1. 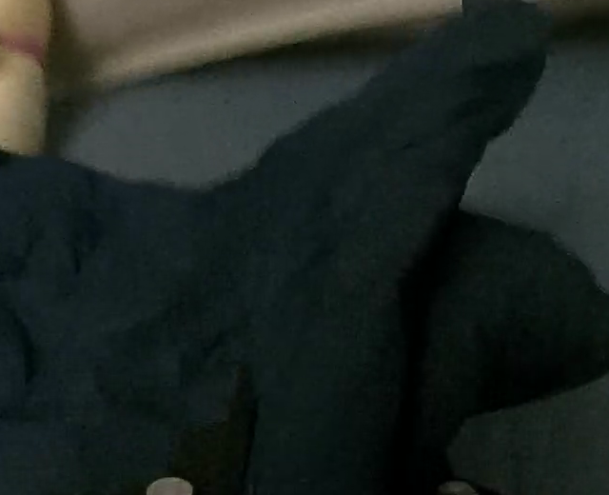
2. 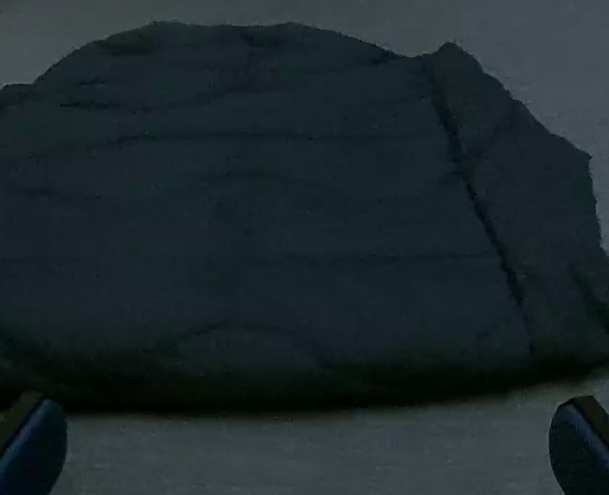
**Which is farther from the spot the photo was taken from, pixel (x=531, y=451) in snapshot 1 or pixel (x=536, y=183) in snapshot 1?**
pixel (x=536, y=183) in snapshot 1

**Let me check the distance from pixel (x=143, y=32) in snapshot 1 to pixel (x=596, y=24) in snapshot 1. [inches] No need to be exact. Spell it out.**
seventeen inches

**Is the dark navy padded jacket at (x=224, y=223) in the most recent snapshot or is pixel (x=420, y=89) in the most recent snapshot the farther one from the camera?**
pixel (x=420, y=89) in the most recent snapshot

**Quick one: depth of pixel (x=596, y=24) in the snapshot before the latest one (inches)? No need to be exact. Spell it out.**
eighteen inches

